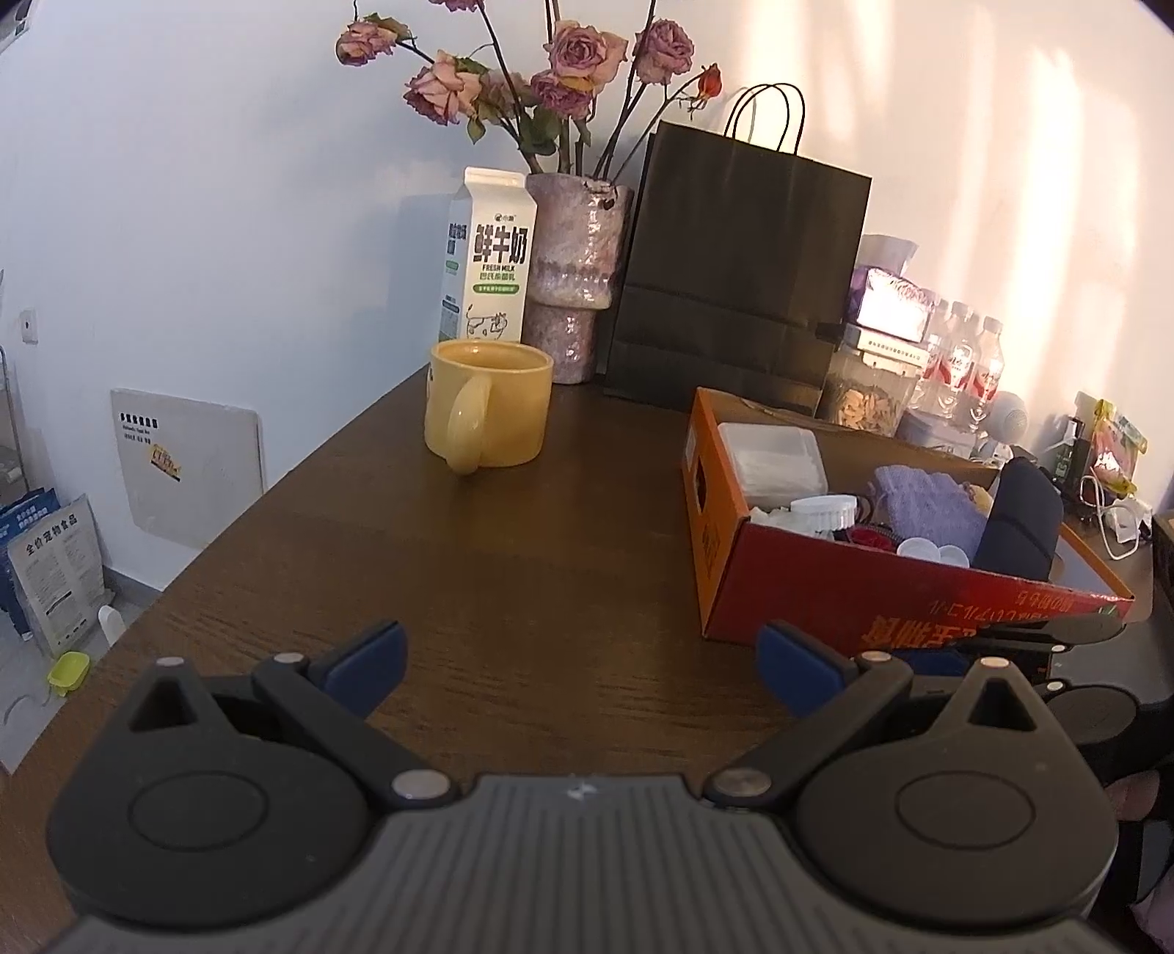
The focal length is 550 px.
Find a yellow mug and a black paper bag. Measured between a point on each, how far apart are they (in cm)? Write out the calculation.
Yellow mug: pixel (486, 389), depth ≈ 36.0 cm
Black paper bag: pixel (743, 236), depth ≈ 54.4 cm
Gap across the image ≈ 32.2 cm
Depth gap = 54.4 - 36.0 = 18.4 cm
Total distance = √(gap across the image² + depth gap²) = √(32.2² + 18.4²) = 37.1 cm
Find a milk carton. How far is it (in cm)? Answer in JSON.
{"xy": [491, 216], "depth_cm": 49.5}
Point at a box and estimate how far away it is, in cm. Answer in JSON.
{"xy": [858, 597], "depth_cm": 24.4}
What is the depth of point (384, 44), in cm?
41.1
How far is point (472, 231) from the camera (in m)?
0.492
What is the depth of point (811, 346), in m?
0.580
